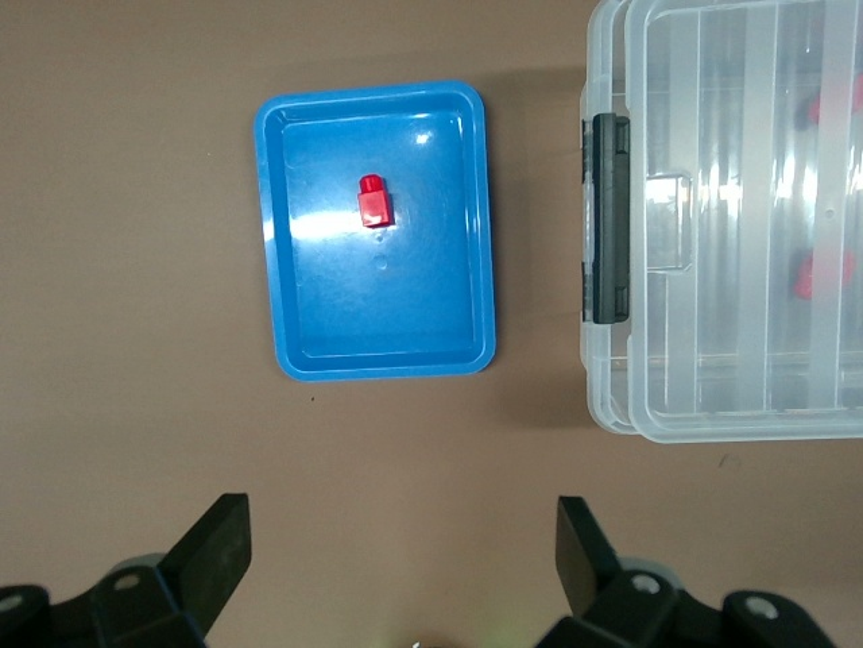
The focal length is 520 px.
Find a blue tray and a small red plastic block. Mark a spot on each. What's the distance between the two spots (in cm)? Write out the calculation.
Blue tray: pixel (290, 243), depth ≈ 63.4 cm
Small red plastic block: pixel (375, 201), depth ≈ 59.4 cm
Gap in the image plane ≈ 11.5 cm
Depth gap = 63.4 − 59.4 = 4.0 cm
Total distance = √(gap in the image plane² + depth gap²) = √(11.5² + 4.0²) = 12.2 cm
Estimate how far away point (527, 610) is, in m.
0.688
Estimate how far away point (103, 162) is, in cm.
63.5
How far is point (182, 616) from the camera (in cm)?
8.7
